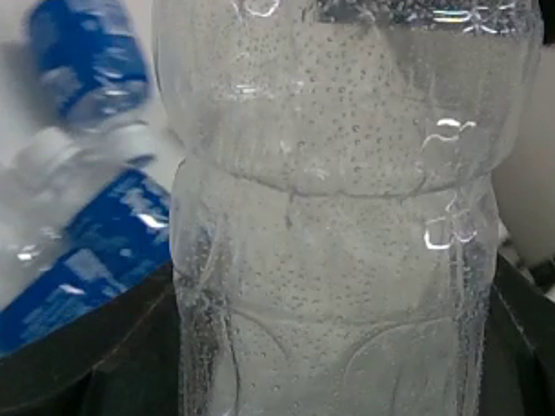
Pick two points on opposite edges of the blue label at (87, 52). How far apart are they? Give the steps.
True size ≈ 6.0 cm
Endpoints: (36, 68), (133, 38)
Size in the image = sqrt((133 - 36)^2 + (68 - 38)^2) = 102 px
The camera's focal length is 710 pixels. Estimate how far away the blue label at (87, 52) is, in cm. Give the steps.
Distance = focal length * true size / size in the image = 710 * 6.0 / 102 = 41.8 cm
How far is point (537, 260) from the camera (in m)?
0.852
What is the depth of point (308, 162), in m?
0.105
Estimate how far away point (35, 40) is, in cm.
42.4
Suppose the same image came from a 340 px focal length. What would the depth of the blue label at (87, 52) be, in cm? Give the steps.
Distance = focal length * true size / size in the image = 340 * 6.0 / 102 = 20.0 cm
